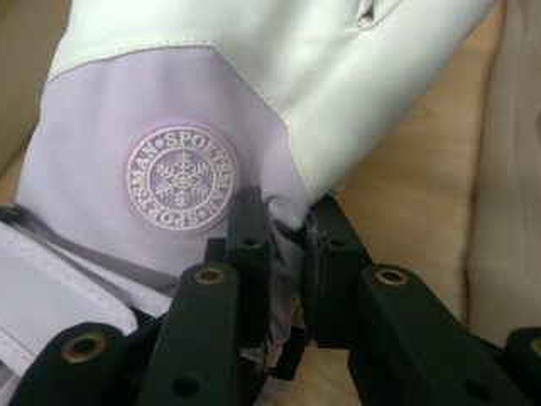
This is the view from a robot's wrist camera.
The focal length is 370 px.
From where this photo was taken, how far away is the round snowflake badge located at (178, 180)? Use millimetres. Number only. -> 93
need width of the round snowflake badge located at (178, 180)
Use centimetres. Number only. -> 2.8
